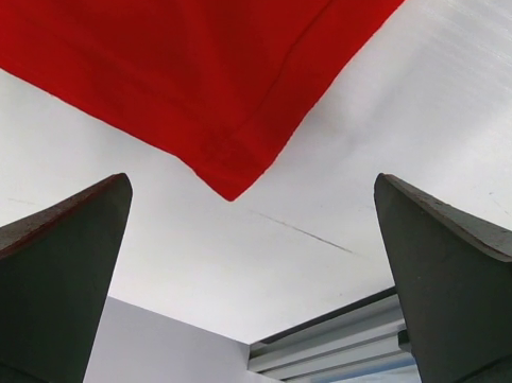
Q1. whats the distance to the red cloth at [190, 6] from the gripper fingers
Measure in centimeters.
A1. Looks like 6.3 cm.

